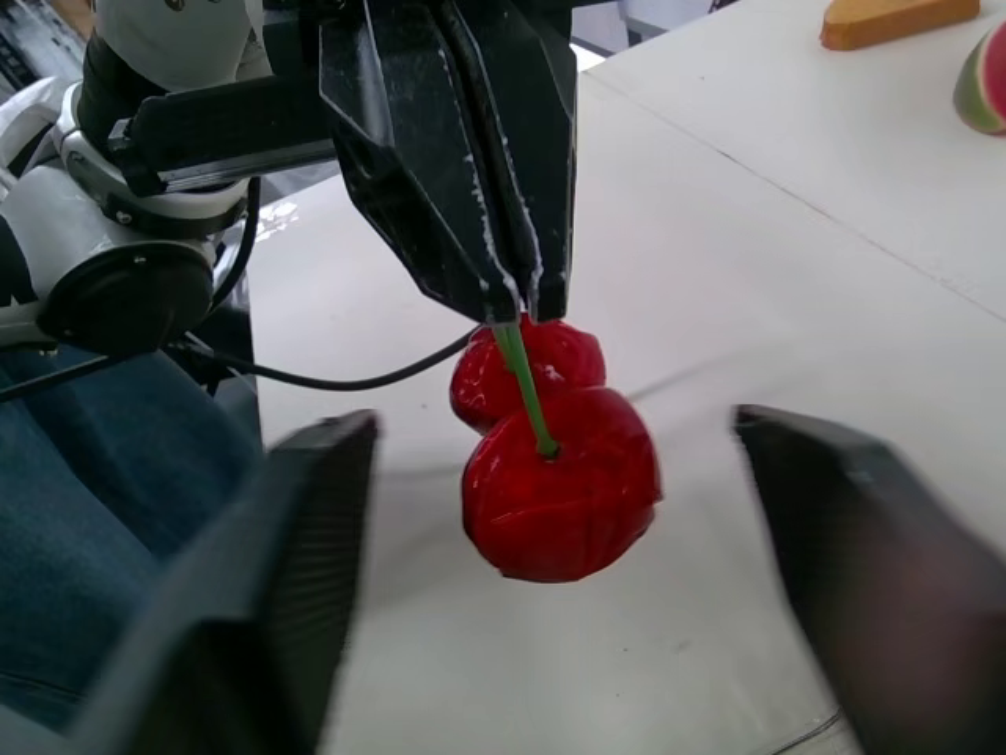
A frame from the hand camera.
object width the cherry @ (x=557, y=518):
3.1 centimetres
